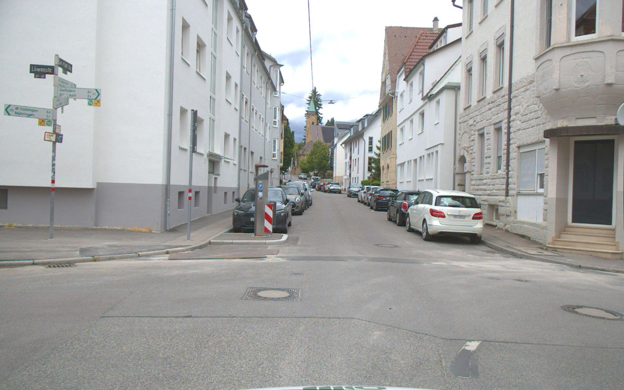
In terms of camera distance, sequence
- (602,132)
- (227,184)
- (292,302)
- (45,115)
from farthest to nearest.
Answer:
(227,184) → (602,132) → (45,115) → (292,302)

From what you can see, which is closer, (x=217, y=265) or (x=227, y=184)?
(x=217, y=265)

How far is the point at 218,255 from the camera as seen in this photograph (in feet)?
36.2

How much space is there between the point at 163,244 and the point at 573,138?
11.7m

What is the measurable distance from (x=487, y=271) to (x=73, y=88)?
10.2m

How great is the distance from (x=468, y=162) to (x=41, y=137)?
56.9 feet

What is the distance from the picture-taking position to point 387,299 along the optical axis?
23.5 ft

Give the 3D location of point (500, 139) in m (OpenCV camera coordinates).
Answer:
(7.27, -1.99, 20.76)

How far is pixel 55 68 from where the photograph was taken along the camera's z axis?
14.8 metres

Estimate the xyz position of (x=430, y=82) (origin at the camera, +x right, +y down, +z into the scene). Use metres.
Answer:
(7.54, -6.95, 34.80)

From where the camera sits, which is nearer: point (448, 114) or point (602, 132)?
point (602, 132)

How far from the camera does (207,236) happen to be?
1457 cm

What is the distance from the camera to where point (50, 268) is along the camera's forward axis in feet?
30.9

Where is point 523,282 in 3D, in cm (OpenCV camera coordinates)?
(370, 155, 939)

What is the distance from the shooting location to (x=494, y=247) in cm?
1543

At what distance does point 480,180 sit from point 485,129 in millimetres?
2103

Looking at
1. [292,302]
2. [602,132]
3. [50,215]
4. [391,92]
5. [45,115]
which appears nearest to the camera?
[292,302]

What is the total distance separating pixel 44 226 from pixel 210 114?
8.24 m

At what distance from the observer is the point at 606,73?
13534 mm

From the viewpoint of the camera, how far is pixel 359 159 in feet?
262

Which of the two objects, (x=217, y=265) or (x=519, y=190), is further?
(x=519, y=190)

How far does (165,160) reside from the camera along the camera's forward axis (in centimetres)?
1552

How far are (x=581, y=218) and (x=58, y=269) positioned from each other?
13.5 m
